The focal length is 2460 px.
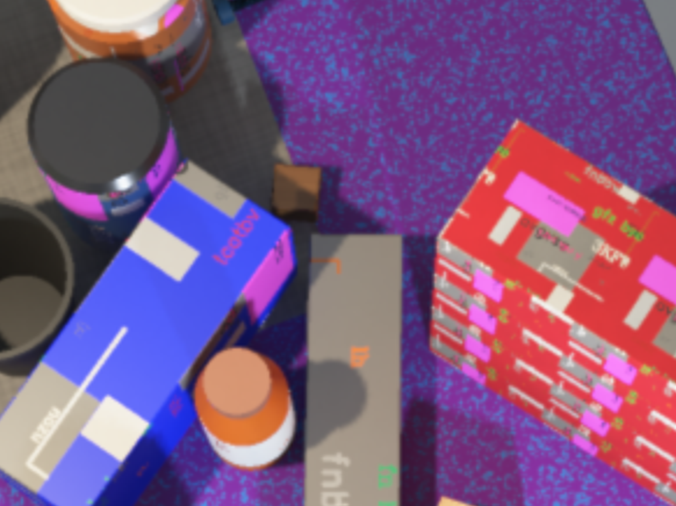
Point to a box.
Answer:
(635, 330)

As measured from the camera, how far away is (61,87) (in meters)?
1.130

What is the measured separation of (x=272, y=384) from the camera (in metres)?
1.116

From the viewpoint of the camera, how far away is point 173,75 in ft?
3.982

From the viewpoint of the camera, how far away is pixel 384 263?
1196 mm

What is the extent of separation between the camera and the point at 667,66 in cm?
125.4

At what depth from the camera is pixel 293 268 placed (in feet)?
3.976

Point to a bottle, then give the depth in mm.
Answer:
(245,409), 1094 mm

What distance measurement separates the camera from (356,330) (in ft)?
3.898

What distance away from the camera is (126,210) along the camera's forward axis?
115.5 centimetres
